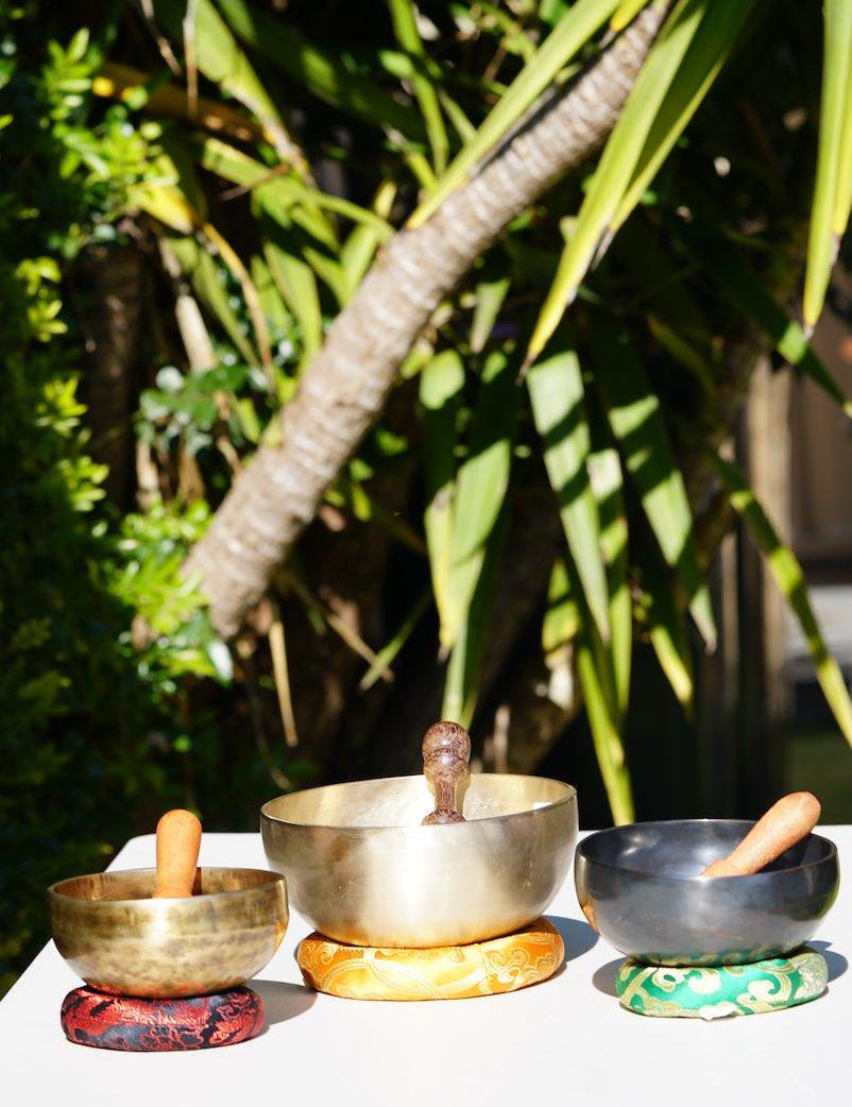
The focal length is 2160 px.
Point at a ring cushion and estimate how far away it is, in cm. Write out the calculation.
Pixel: (431, 966)
Edges: (303, 974), (562, 958)
Span in the image = √((562 − 303)² + (974 − 958)²) = 259 px
Real span ≈ 14.8 cm
Distance = focal length × real span ÷ span in the image = 2160 × 14.8 ÷ 259 = 123.4 cm
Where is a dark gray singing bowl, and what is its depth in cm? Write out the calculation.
Pixel: (696, 905)
Edges: (575, 881), (833, 901)
Span in the image = √((833 − 575)² + (901 − 881)²) = 259 px
Real span ≈ 14.2 cm
Distance = focal length × real span ÷ span in the image = 2160 × 14.2 ÷ 259 = 118.4 cm
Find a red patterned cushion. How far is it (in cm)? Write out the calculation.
Pixel: (160, 1021)
Edges: (63, 1021), (262, 1019)
Span in the image = √((262 − 63)² + (1021 − 1019)²) = 199 px
Real span ≈ 10.7 cm
Distance = focal length × real span ÷ span in the image = 2160 × 10.7 ÷ 199 = 116.1 cm
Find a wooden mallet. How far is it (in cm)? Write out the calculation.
Pixel: (770, 836)
Edges: (701, 875), (817, 799)
Span in the image = √((817 − 701)² + (875 − 799)²) = 139 px
Real span ≈ 7.7 cm
Distance = focal length × real span ÷ span in the image = 2160 × 7.7 ÷ 139 = 119.7 cm
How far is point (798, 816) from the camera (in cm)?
120.4
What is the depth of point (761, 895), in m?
1.163
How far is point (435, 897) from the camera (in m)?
1.201
